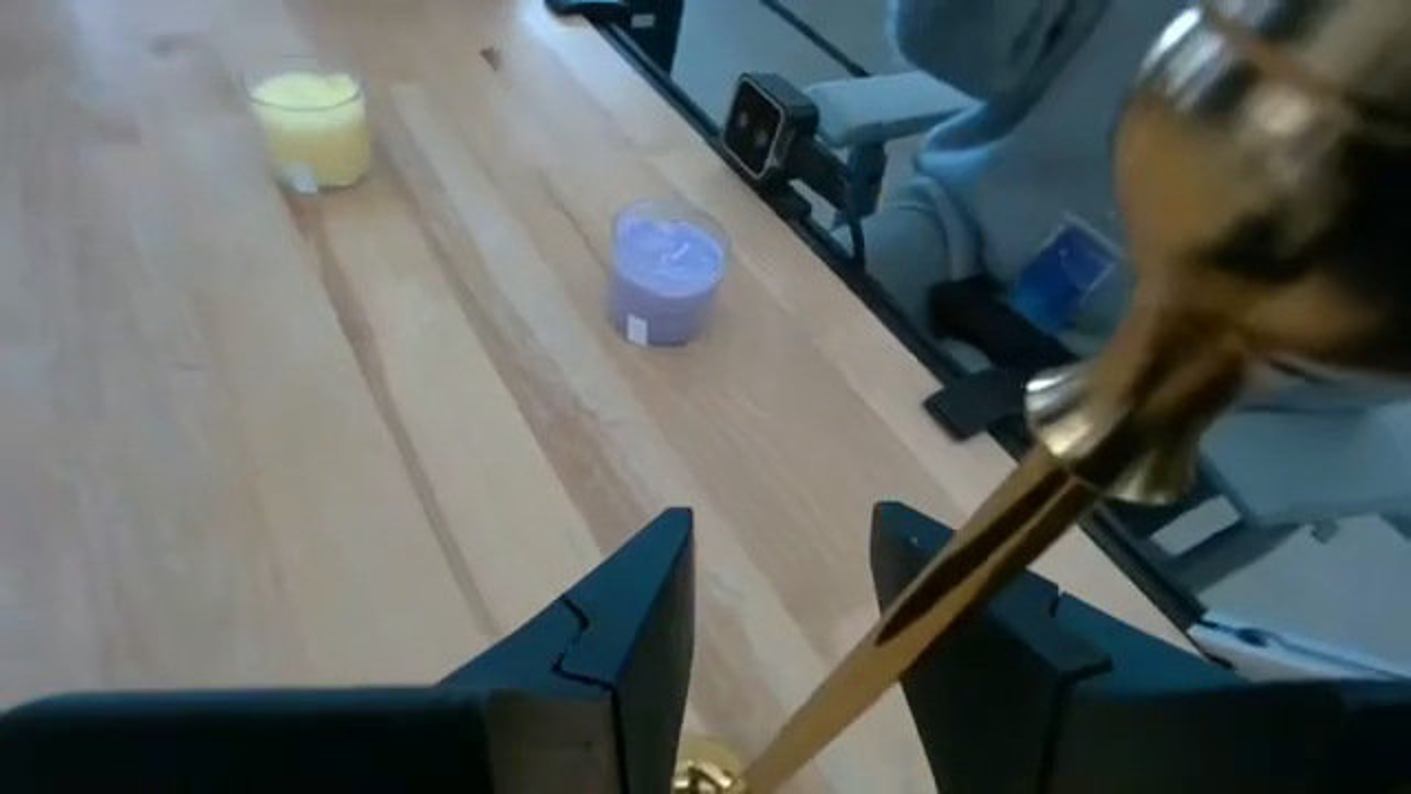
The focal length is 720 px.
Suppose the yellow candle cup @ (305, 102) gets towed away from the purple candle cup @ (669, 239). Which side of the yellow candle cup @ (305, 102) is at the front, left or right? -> left
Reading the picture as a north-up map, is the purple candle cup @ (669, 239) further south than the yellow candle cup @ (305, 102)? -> yes
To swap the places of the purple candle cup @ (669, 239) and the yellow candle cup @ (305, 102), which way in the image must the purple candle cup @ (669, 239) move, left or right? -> left
